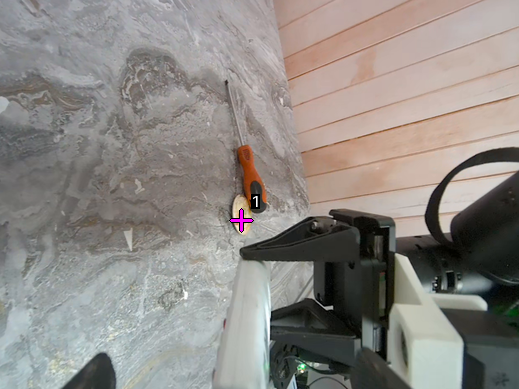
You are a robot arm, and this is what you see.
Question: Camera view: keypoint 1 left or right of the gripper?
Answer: right

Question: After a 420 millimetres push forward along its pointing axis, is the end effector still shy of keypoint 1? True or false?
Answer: false

